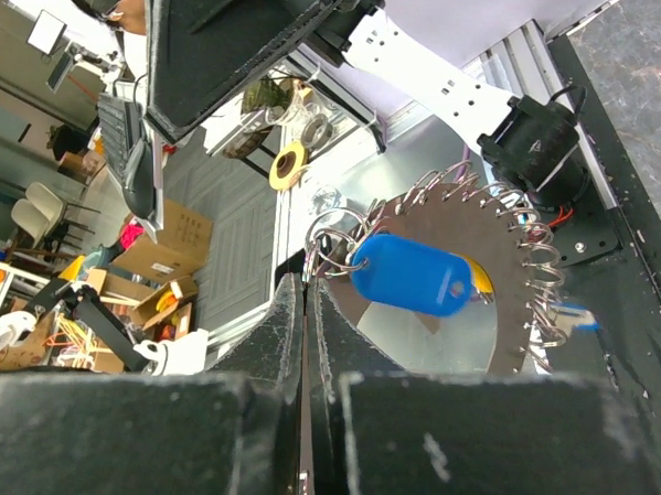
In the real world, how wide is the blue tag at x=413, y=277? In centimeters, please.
2.2 cm
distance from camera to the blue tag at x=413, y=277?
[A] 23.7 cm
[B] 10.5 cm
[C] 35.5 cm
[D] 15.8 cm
[D] 15.8 cm
